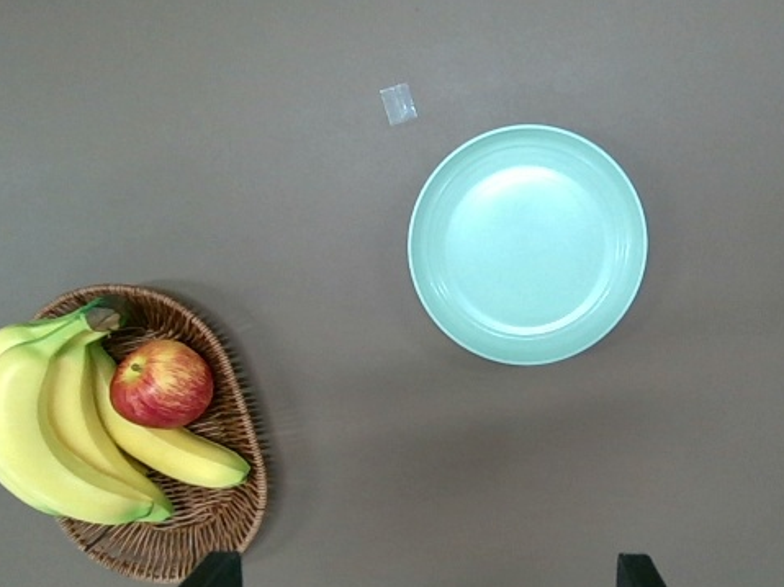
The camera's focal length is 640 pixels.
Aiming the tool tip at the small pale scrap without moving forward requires 5.1 cm to the left and 21.5 cm up.
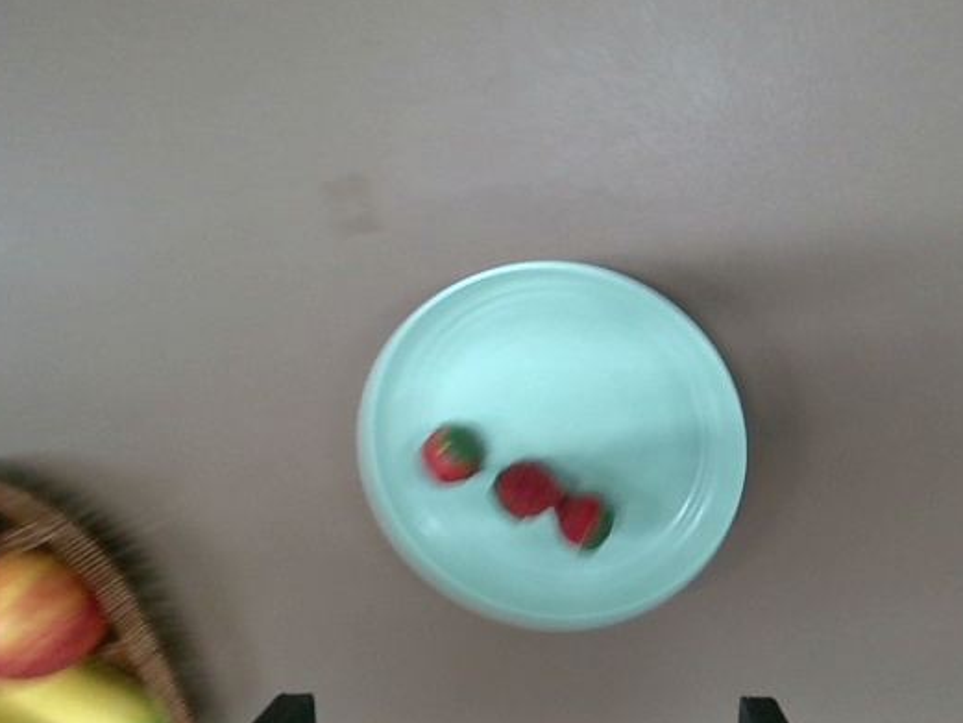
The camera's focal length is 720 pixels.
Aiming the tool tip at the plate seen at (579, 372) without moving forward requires 1.2 cm to the right and 7.9 cm up.
